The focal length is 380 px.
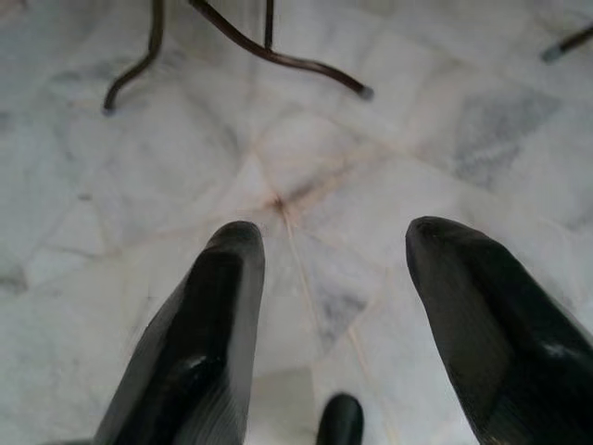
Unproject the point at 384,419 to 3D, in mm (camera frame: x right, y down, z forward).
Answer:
(145, 320, 623)

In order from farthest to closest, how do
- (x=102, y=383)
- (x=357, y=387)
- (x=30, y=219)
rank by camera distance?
(x=30, y=219) → (x=102, y=383) → (x=357, y=387)

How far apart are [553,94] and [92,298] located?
3.556 ft

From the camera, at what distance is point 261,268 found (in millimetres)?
93

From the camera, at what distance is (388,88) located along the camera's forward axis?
2.719 feet

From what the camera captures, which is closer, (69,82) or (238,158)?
(238,158)

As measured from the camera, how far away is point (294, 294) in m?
0.713

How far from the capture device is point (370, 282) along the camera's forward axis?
0.693 meters

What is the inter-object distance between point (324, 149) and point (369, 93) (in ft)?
0.533

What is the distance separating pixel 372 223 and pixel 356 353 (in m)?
0.241

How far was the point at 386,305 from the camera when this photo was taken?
675 mm

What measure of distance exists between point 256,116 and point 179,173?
0.218 metres

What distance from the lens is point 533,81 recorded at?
2.630 feet

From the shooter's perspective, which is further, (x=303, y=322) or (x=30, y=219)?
(x=30, y=219)

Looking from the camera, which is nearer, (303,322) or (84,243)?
(303,322)

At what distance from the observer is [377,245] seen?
714 millimetres

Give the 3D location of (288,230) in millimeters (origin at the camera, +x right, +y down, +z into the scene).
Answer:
(-17, 11, 758)

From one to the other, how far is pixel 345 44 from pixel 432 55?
198 mm

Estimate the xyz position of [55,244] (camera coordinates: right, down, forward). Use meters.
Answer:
(-0.558, 0.043, 0.865)

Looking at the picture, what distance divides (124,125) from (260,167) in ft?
1.221

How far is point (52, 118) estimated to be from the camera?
3.144 feet

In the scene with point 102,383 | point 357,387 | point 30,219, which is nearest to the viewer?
point 357,387

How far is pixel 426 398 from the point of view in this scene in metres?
0.620
